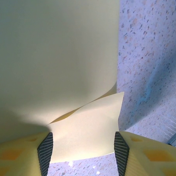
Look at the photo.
Question for the scene: gripper goes 0.01 metres ahead in its facing direction — is the creased pale-yellow paper wedge located at (90, 128) still beyond it? True or false? Answer: True.
Which way, and how far, should the hand shift sideways to be centered on the creased pale-yellow paper wedge located at (90, 128)? Answer: 0.006 metres to the right.
